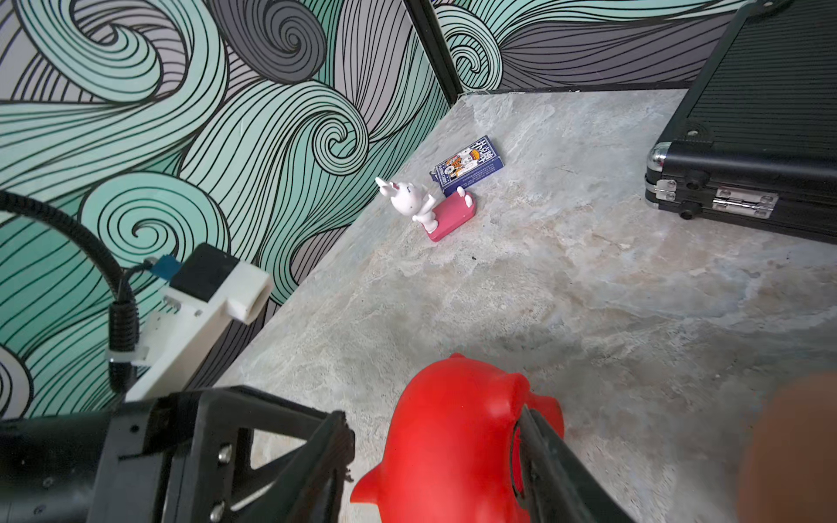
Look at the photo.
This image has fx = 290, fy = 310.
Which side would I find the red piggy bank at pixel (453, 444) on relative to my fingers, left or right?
Right, that's it.
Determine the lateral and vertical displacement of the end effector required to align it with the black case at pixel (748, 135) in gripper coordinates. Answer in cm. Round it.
In gripper coordinates, pointing the fingers straight at the black case at pixel (748, 135) calls for a shift of 23 cm right and 7 cm up.
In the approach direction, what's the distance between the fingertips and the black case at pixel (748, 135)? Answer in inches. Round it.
6 in ahead.
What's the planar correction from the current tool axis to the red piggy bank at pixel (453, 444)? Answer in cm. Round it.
The sideways and vertical offset from the gripper's axis to the red piggy bank at pixel (453, 444) is 1 cm right and 6 cm down.
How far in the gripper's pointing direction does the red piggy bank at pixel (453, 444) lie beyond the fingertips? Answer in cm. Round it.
3 cm ahead.
